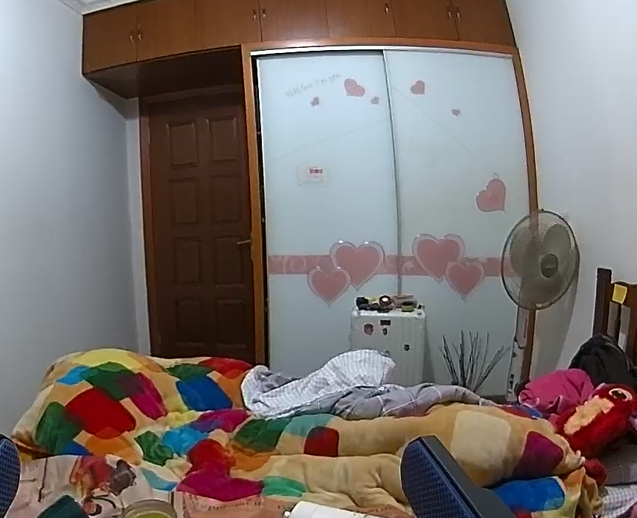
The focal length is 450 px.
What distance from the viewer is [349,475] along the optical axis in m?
0.826

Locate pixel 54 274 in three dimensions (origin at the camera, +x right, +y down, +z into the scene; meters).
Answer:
(-1.338, 0.054, 2.056)

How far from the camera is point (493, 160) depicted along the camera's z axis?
7.552 feet

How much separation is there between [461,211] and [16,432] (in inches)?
86.26

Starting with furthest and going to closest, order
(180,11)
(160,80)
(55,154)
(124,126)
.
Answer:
(124,126), (160,80), (180,11), (55,154)

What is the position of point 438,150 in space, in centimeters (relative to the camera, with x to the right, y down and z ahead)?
(65.4, -57.3, 231.9)

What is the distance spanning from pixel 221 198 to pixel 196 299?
2.370 ft

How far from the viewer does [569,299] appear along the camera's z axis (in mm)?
1927

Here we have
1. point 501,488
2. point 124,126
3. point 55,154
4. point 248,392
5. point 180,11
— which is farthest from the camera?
point 124,126

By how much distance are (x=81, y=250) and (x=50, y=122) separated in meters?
0.767

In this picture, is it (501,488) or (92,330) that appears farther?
(92,330)

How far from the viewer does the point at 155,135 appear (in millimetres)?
3017

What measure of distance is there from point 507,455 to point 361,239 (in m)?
1.666

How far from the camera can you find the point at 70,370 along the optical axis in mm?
1097

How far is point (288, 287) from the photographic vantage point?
2.415 m

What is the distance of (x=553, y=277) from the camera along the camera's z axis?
1.803 metres

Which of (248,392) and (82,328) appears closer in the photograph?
(248,392)

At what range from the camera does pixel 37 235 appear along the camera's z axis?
1.912 meters

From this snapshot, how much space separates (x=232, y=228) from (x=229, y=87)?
38.89 inches

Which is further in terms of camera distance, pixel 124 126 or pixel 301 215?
pixel 124 126

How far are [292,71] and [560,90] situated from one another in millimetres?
1397

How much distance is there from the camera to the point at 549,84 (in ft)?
6.394

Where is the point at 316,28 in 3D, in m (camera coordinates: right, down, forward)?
(0.055, -1.257, 2.278)
